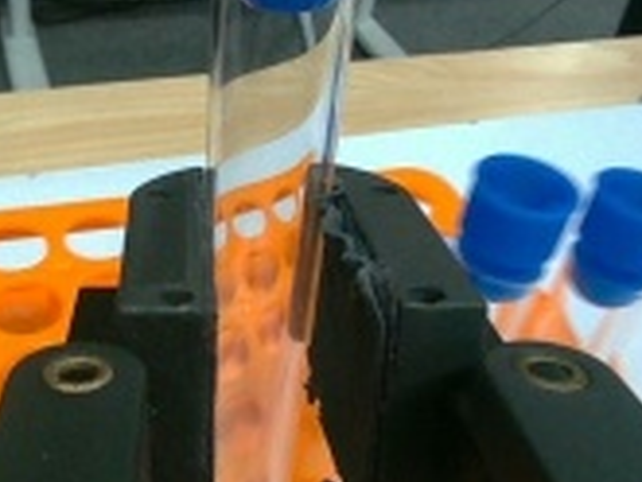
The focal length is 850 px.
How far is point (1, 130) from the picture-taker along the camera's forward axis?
0.364m

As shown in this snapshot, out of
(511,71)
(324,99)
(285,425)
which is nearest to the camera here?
(324,99)

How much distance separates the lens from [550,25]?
2046 mm

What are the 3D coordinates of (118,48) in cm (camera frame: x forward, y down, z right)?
(167.4, -39.3, -41.3)

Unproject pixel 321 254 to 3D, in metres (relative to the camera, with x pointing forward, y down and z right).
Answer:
(0.088, 0.001, 0.000)

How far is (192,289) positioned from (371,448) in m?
0.023

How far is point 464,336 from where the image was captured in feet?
0.259

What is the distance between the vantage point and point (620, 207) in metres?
0.142

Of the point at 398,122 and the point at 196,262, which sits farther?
the point at 398,122

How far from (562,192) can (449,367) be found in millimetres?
63

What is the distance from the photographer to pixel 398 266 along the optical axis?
8.2 cm

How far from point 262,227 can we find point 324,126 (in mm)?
12

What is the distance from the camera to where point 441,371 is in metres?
0.080

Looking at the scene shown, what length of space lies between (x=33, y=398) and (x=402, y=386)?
3.3 cm

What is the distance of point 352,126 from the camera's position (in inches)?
16.50

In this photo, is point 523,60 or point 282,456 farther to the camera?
point 523,60

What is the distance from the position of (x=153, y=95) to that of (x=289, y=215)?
0.346 metres

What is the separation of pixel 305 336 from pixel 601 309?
0.261 ft

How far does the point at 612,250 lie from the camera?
14.6 cm

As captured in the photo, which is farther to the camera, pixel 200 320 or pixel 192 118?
pixel 192 118

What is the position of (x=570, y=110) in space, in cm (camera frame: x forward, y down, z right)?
(46.5, -6.8, 12.7)

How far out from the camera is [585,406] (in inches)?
2.83

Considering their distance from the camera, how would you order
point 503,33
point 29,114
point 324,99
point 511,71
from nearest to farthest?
point 324,99, point 29,114, point 511,71, point 503,33
